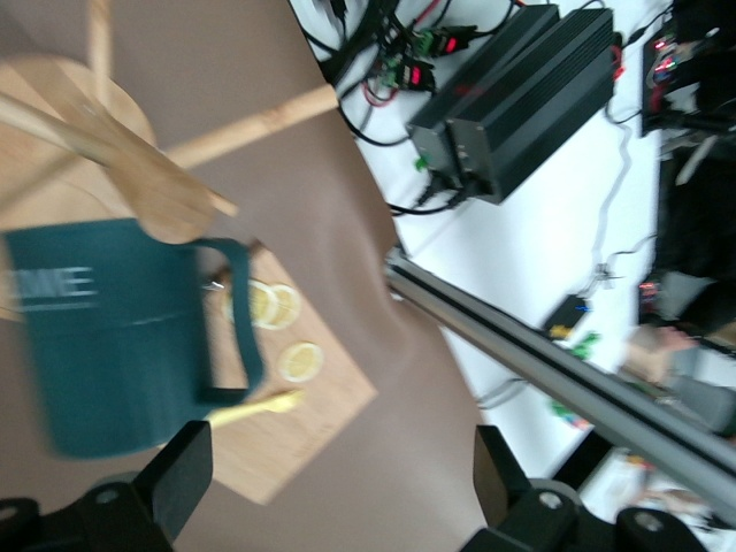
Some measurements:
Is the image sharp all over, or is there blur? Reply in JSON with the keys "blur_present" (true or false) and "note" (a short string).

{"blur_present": true, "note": "Parts of the picture look soft or smeared, including the left side."}

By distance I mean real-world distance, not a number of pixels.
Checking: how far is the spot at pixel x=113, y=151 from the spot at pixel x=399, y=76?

Estimated: 411 mm.

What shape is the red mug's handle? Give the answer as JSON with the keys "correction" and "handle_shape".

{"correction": "The mug is dark teal, not red.", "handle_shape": "a tall, squarish loop"}

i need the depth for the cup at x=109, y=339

Approximately 163 mm.

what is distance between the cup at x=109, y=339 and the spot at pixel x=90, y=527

They're about 84 mm apart.

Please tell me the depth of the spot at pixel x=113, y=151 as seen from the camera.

About 163 mm from the camera.

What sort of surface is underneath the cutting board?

A smooth brown covering

